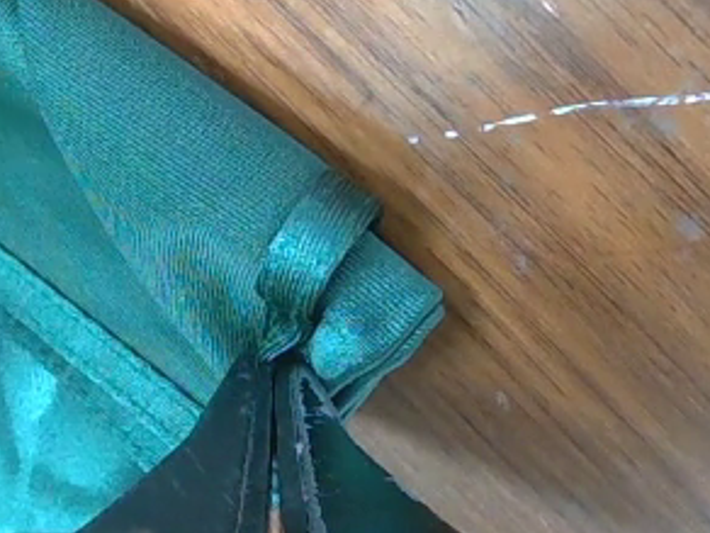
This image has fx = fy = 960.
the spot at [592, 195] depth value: 4.5 inches
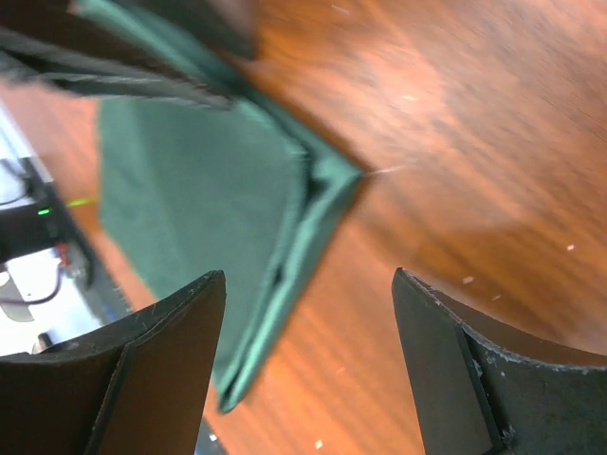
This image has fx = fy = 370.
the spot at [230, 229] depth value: 9.5 inches
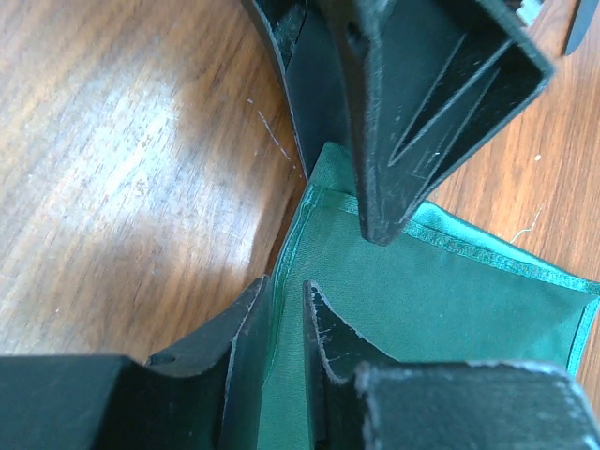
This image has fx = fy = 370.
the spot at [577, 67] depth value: 10.8 inches
